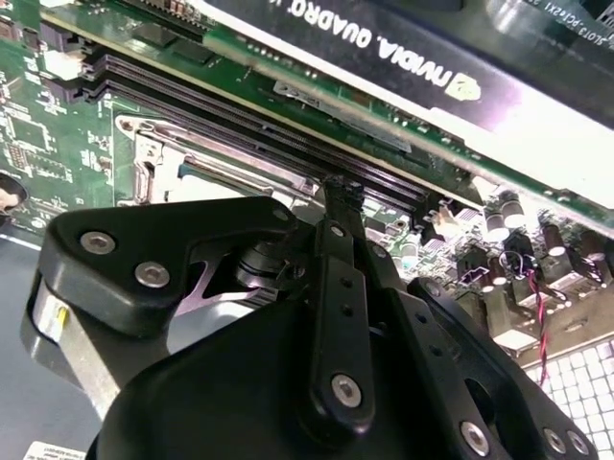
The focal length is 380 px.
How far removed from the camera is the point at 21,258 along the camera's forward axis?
22.7 centimetres

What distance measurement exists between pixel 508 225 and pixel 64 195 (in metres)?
0.217

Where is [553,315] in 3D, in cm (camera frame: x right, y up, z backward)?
(11.7, -4.2, -17.8)

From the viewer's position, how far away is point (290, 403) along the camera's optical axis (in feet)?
0.210

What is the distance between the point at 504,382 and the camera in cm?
9.0

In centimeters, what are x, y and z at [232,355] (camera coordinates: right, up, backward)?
(-1.3, -2.3, -6.8)

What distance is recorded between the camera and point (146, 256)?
7.5 cm

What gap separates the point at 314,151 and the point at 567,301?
0.442ft

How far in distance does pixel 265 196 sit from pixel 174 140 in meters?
0.063

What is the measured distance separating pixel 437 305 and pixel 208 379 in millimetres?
74

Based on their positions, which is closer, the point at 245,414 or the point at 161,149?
the point at 245,414

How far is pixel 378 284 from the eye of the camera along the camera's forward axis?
4.15 inches

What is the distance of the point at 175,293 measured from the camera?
71 mm

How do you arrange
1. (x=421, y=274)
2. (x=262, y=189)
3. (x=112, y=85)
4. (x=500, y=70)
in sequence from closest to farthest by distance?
(x=500, y=70), (x=112, y=85), (x=262, y=189), (x=421, y=274)

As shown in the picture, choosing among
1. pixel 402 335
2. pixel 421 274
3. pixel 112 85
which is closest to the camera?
pixel 402 335

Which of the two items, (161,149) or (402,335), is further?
(161,149)

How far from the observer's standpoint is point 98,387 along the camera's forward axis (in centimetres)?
6.6

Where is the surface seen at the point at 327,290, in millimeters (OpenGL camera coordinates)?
(5, -14, -84)

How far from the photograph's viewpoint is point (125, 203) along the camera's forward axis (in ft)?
0.641

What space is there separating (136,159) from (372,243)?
0.356 feet

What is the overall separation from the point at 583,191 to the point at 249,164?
12.2 centimetres

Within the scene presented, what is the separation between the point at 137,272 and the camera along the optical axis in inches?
2.78

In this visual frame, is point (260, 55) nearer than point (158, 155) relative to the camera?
Yes
